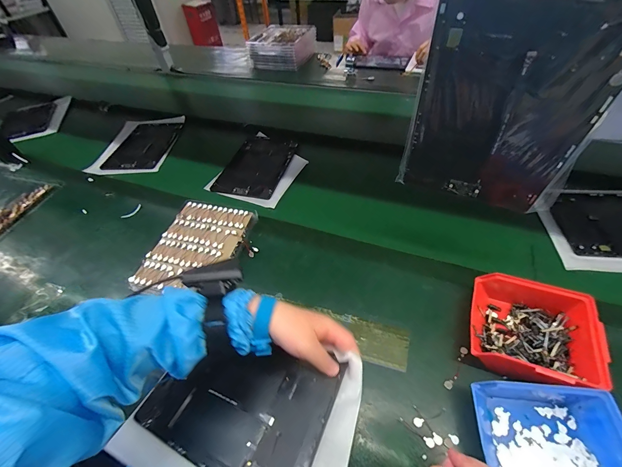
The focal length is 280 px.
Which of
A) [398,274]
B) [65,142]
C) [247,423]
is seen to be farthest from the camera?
[65,142]

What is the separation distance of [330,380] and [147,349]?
0.645 feet

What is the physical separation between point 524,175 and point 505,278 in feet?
0.514

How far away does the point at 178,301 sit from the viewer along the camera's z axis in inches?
12.04

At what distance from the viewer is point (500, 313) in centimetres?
42.8

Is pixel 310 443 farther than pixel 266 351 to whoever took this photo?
No

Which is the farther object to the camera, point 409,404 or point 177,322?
point 409,404

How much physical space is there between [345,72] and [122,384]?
113.4cm

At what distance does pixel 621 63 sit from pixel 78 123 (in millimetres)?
1342

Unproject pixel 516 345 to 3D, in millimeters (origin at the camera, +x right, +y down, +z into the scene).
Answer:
(281, 154, 388)

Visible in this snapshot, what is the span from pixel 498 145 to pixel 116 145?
3.144 feet

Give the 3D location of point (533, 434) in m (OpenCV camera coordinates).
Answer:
(0.264, 0.238, 0.337)

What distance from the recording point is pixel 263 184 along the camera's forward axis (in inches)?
26.55

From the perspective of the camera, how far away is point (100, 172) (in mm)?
768

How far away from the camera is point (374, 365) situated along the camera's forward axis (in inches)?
15.81

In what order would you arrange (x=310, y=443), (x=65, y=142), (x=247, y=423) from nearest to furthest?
(x=310, y=443), (x=247, y=423), (x=65, y=142)

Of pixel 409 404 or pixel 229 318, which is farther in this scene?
pixel 409 404

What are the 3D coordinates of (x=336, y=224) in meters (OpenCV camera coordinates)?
(0.053, -0.019, 0.596)

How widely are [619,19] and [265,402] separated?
0.459 metres

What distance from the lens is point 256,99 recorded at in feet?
3.859

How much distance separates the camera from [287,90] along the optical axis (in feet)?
3.826

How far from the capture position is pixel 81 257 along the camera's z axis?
574mm

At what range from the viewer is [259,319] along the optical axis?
322 millimetres
